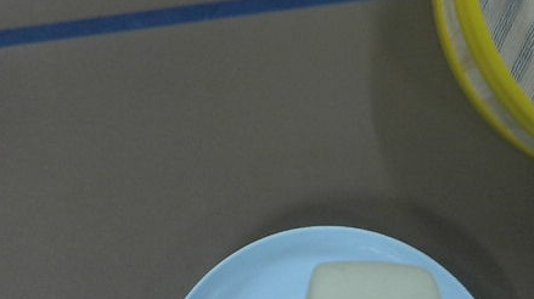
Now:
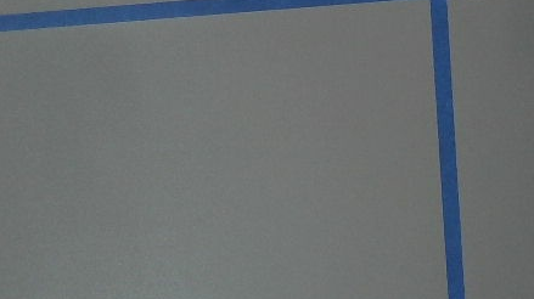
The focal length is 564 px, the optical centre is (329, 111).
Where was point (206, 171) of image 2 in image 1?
out of view
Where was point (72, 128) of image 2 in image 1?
out of view
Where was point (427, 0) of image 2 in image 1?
out of view
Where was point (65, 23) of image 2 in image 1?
out of view
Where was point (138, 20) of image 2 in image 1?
out of view
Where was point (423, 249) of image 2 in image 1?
out of view
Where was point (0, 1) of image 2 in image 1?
out of view
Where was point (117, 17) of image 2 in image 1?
out of view
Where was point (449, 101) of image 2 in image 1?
out of view
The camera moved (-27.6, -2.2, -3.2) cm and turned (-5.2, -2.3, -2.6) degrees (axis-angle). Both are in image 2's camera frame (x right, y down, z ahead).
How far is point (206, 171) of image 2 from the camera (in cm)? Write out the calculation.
In image 1: out of view, so can't triangulate
Depth ≈ 35.1 cm
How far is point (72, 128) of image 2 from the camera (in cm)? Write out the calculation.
In image 1: out of view, so can't triangulate
Depth ≈ 35.5 cm
